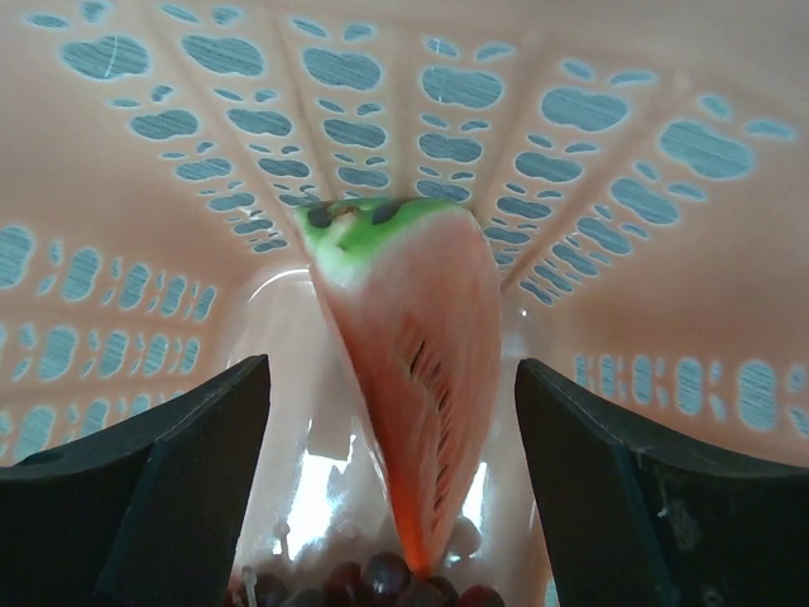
The off-center distance of the toy wedge at <411, 343> from the gripper centerline is 6 mm right.
